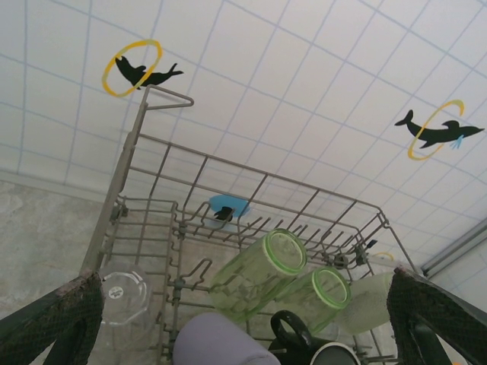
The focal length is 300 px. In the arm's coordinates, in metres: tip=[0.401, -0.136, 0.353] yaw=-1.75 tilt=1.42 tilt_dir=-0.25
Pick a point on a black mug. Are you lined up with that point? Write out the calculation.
Black mug: at (305, 346)
Where the gripper would land, going straight down: below the image
Error right in the image ≈ 0.179 m
Error up in the image ≈ 0.106 m
Image right, in the arm's axes = (cos(yaw), sin(yaw)) = (cos(-1.75), sin(-1.75)) = (-0.178, -0.984)
Image up, in the arm's axes = (-sin(yaw), cos(yaw)) = (0.984, -0.178)
Move = error right × image right + error up × image up = 0.179 × (-0.178, -0.984) + 0.106 × (0.984, -0.178) = (0.072, -0.195) m
Target = tip + move = (0.401, -0.136) + (0.072, -0.195) = (0.473, -0.331) m
Distance to move = √(0.072² + (-0.195)²) = 0.208 m
Lined up (within 0.02 m)? 0.208 ≥ 0.02, so no
